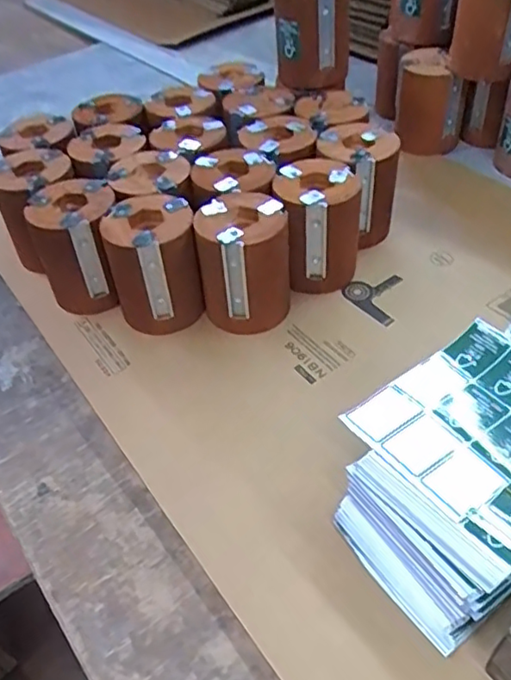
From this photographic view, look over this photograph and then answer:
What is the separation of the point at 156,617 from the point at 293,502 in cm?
12.2

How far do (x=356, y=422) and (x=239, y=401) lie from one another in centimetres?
12.6

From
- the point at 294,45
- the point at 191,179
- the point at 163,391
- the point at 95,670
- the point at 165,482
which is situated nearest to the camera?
the point at 95,670

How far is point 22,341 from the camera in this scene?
590mm

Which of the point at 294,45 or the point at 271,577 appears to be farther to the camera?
the point at 294,45

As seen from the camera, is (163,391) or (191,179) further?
(191,179)

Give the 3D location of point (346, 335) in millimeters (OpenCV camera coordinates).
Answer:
(82, -4, 550)

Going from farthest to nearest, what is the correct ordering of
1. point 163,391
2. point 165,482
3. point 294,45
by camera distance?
point 294,45 > point 163,391 > point 165,482

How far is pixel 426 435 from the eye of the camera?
1.283 ft

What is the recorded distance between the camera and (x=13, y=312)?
0.616 meters

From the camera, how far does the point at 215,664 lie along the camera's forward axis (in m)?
0.373

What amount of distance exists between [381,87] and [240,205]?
1.384 feet

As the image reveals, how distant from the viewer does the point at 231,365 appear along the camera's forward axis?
1.735 ft

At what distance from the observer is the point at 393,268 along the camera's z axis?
0.607 m

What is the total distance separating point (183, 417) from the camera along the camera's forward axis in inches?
19.34

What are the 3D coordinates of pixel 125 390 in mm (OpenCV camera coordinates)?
(-112, 43, 522)

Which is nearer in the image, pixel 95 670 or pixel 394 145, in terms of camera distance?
pixel 95 670

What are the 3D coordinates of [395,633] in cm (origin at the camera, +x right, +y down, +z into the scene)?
(8.7, 18.3, 38.2)

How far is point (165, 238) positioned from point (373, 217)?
225 mm

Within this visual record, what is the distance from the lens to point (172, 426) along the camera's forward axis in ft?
1.610

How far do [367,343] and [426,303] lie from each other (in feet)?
0.249

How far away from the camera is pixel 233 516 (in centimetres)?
43.9

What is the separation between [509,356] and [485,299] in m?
0.148
